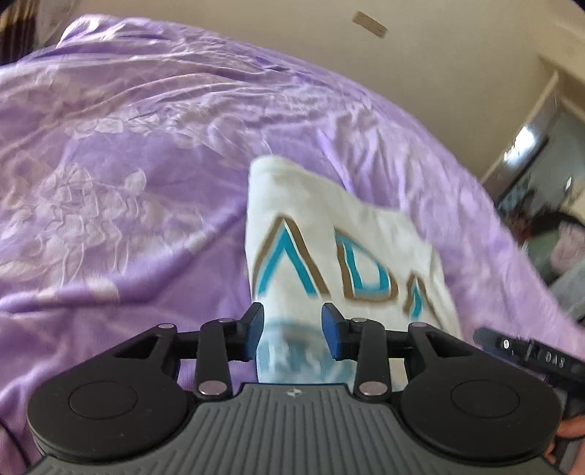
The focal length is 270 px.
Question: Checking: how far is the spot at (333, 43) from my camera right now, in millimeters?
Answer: Approximately 1401 mm

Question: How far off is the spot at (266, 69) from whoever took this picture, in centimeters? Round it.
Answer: Approximately 65 cm

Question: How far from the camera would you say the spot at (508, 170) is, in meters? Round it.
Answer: Approximately 2.24 m

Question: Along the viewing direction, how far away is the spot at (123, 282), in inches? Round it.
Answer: Approximately 6 in

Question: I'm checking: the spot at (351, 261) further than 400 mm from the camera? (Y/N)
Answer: N

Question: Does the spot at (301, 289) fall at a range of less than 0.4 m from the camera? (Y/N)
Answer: Y

